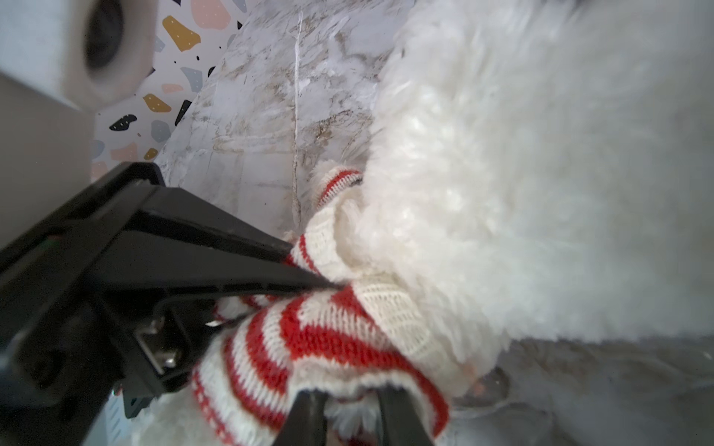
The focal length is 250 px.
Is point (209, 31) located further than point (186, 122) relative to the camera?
Yes

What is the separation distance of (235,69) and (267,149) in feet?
0.664

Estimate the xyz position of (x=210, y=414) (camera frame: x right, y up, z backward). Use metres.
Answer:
(-0.050, -0.064, -0.089)

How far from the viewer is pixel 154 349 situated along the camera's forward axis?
91mm

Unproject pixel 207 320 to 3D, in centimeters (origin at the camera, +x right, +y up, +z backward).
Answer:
(-6.3, -4.1, -11.1)

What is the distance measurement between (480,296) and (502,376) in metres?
0.090

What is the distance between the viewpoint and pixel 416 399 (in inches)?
2.77

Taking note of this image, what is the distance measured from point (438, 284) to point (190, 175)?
1.271 feet

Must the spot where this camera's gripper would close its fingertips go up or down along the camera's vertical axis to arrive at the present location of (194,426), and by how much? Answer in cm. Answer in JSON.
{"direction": "down", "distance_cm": 2.2}

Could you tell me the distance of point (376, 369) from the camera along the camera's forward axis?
72mm

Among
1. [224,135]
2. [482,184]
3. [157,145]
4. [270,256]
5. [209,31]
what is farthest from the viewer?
[157,145]

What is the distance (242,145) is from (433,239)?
302mm

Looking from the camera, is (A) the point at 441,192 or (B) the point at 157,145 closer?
(A) the point at 441,192

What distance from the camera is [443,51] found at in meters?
0.068

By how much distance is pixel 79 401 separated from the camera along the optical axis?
0.248 feet

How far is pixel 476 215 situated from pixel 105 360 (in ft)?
0.400

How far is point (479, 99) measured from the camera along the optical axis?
62 mm

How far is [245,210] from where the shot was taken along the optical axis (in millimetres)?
268

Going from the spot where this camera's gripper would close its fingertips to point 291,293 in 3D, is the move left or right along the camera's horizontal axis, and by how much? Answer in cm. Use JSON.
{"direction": "left", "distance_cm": 2.3}

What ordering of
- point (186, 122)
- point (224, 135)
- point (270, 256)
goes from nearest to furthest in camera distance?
point (270, 256) → point (224, 135) → point (186, 122)

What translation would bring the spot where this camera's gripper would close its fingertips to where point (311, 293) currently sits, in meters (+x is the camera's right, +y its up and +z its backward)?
(-0.014, 0.024, -0.002)

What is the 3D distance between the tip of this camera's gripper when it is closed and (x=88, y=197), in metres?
0.114

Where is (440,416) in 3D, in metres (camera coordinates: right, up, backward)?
(0.027, -0.056, -0.076)

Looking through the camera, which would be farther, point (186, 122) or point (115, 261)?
point (186, 122)

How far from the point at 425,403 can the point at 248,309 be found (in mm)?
79

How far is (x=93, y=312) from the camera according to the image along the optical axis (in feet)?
0.237

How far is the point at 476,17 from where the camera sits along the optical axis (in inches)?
2.53
